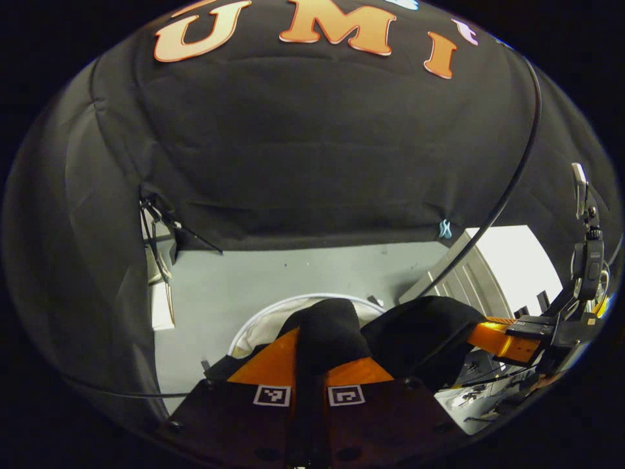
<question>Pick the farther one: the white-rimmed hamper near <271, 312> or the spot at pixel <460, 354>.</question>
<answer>The white-rimmed hamper near <271, 312></answer>
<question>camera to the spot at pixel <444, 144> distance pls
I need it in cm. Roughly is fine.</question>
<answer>74 cm</answer>
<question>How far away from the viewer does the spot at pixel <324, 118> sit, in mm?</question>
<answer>612 mm</answer>
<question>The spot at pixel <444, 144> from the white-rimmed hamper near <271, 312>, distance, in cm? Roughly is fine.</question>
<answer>101 cm</answer>
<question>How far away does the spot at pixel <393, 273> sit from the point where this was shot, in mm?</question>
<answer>1019 mm</answer>
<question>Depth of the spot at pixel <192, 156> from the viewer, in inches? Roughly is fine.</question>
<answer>25 in</answer>
